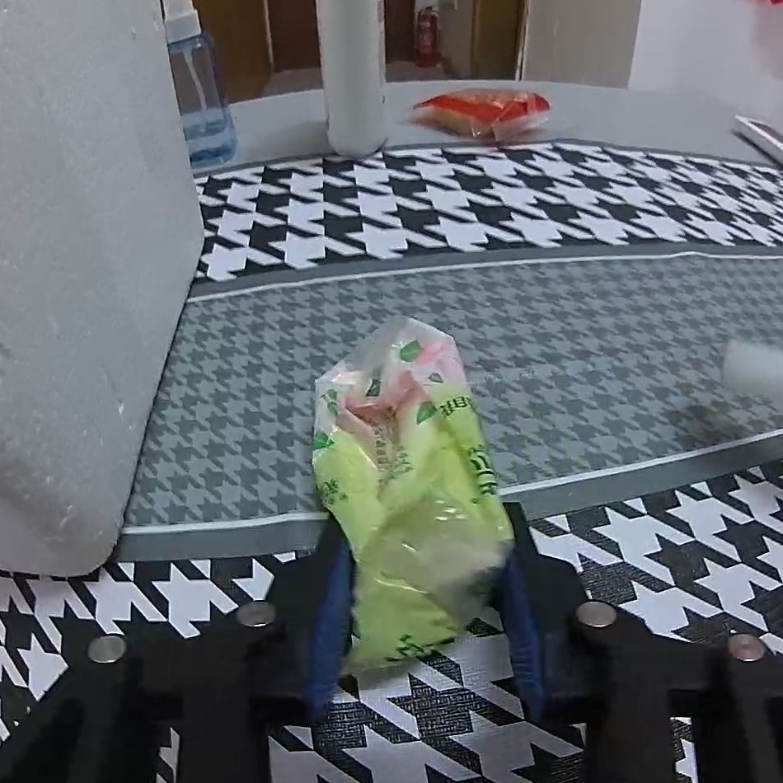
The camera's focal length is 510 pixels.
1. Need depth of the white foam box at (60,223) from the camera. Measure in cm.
9.8 centimetres or so.
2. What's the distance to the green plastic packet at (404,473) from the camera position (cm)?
10.5 centimetres, roughly.
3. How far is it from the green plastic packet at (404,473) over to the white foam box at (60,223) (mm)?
I'd say 105 millimetres.
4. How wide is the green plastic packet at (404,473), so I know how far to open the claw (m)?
Looks like 0.039 metres.
